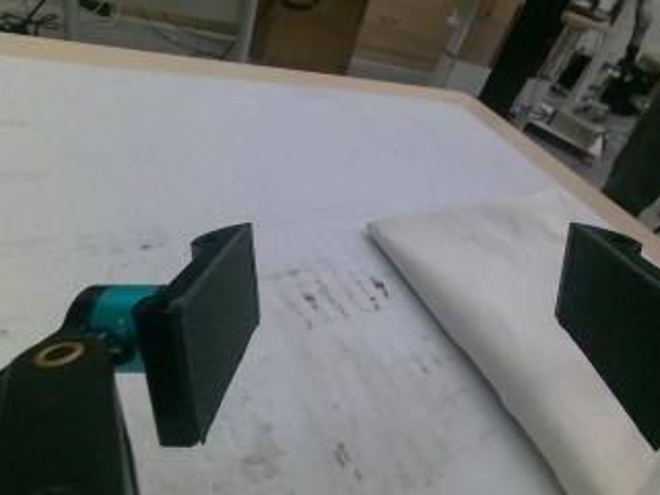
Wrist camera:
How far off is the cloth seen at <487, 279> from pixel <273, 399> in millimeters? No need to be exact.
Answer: 147
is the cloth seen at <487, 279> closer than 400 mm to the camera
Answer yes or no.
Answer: Yes
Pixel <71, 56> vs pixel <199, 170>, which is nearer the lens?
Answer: pixel <199, 170>
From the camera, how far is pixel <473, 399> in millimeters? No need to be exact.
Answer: 217
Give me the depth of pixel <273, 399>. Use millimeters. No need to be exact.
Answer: 189
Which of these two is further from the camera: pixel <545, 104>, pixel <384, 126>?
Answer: pixel <545, 104>
